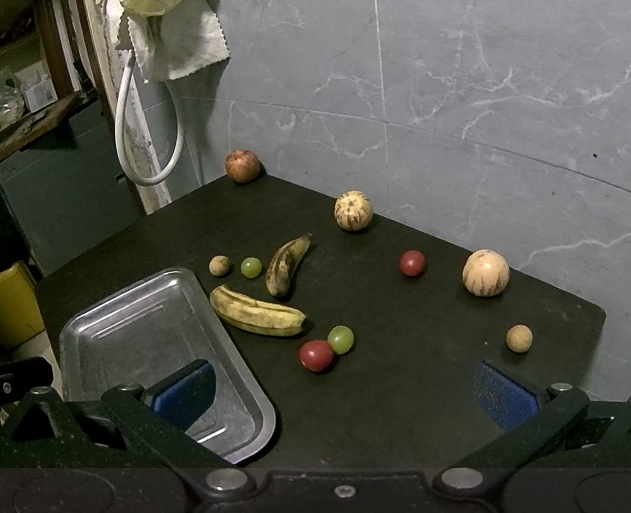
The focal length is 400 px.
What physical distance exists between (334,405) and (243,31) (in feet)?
1.95

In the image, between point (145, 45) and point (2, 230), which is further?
point (2, 230)

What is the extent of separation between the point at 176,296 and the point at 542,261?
45.9 cm

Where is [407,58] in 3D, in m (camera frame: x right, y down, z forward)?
(0.104, -0.234, 0.423)

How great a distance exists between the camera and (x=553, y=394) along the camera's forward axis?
0.08m

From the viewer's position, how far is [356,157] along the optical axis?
0.57 m

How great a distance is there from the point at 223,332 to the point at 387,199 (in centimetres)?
30.2

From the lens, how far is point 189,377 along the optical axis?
10.9 cm

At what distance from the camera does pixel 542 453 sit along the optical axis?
0.06 meters

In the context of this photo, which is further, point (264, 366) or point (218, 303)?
point (218, 303)

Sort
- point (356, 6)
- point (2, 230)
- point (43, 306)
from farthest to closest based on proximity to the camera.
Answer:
1. point (2, 230)
2. point (43, 306)
3. point (356, 6)

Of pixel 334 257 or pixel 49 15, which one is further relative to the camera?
pixel 49 15

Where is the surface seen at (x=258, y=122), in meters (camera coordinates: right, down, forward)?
(-0.107, -0.245, 0.705)

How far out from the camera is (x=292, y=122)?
63.5cm

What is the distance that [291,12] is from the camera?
0.51 metres

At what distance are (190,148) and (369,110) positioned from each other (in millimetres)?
612

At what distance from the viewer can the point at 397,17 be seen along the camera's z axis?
401mm

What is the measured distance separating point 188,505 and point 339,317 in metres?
0.39

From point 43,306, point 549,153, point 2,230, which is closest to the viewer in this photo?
point 549,153

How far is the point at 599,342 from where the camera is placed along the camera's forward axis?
0.40 meters

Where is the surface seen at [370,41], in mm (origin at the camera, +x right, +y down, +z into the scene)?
(64, -268, 448)

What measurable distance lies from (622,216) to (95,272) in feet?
2.34

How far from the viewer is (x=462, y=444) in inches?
11.48
